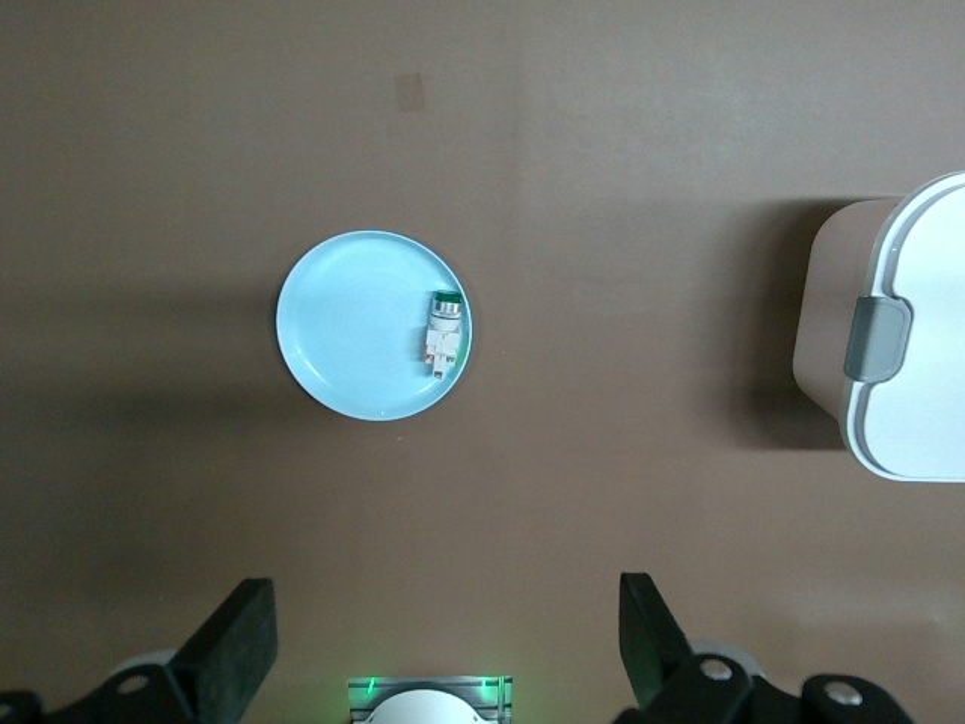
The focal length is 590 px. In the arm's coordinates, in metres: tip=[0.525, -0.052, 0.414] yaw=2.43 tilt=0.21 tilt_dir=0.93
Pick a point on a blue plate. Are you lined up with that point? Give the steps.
Blue plate: pixel (356, 297)
Spot straight below the gripper: (469, 306)
Error right in the picture ≈ -0.109 m
Error up in the picture ≈ 0.008 m
Picture right, in the arm's axes = (cos(yaw), sin(yaw)) = (cos(2.43), sin(2.43)) = (-0.757, 0.653)
Picture up, in the arm's axes = (-sin(yaw), cos(yaw)) = (-0.653, -0.757)
Move = error right · picture right + error up · picture up = -0.109 · (-0.757, 0.653) + 0.008 · (-0.653, -0.757) = (0.077, -0.077) m
Goal = tip + move = (0.525, -0.052) + (0.077, -0.077) = (0.602, -0.129) m
Distance to move = √(0.077² + (-0.077)²) = 0.109 m
Lined up (within 0.02 m)? 0.109 ≥ 0.02, so no
